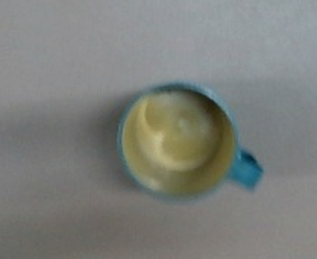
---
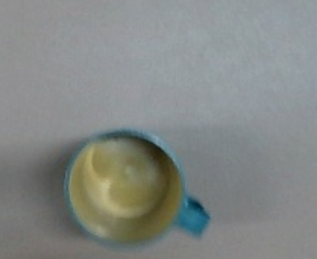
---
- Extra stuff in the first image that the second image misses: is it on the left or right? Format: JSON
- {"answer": "left"}
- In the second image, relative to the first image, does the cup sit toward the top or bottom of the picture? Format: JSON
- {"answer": "bottom"}
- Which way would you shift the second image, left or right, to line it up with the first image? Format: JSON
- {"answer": "right"}
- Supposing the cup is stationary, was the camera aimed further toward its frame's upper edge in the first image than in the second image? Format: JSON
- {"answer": "no"}
